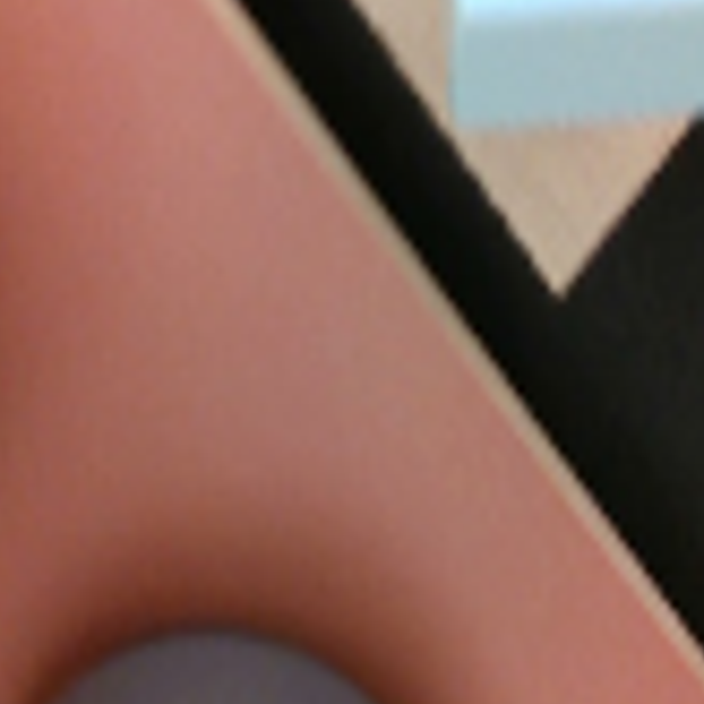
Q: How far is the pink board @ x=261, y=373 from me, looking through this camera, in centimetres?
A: That's 19.9 centimetres.
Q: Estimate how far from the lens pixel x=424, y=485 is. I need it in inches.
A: The camera is 8.1 inches from pixel x=424, y=485.
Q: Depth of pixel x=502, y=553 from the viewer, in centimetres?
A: I'd estimate 21.0 centimetres.
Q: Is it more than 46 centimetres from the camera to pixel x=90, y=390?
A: Nope
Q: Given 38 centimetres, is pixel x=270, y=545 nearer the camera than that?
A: Yep
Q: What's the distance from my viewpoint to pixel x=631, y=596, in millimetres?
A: It's 214 millimetres away.
